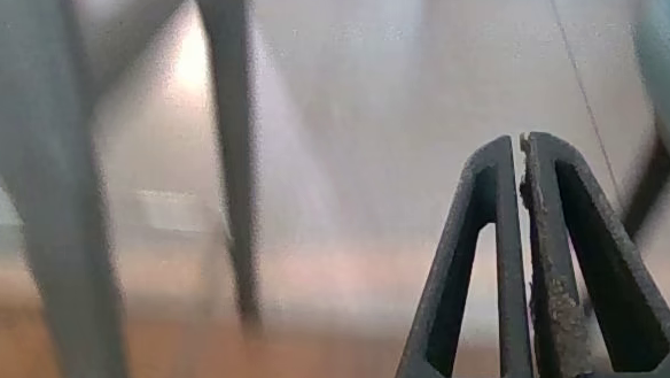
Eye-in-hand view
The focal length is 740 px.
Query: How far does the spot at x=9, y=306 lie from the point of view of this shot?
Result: Estimated at 1.112 meters.
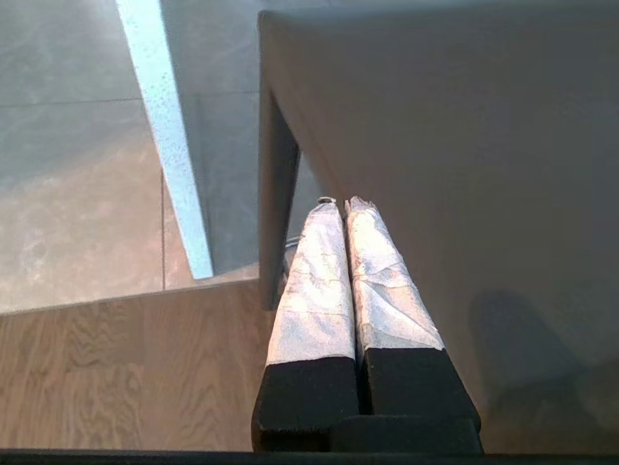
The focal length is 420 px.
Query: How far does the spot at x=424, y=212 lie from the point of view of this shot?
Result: Estimated at 0.259 meters.
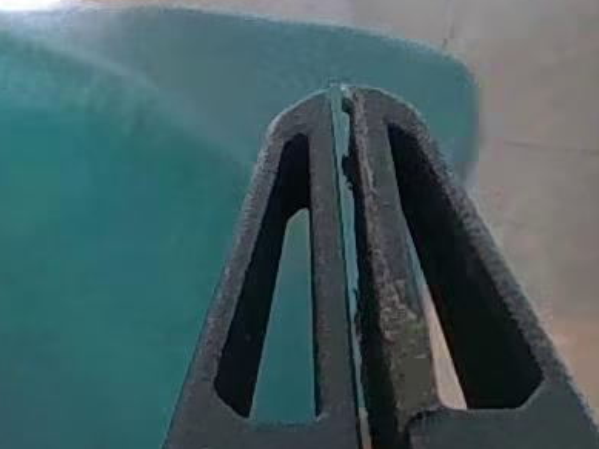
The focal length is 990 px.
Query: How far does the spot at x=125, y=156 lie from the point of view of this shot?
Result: Estimated at 0.261 meters.
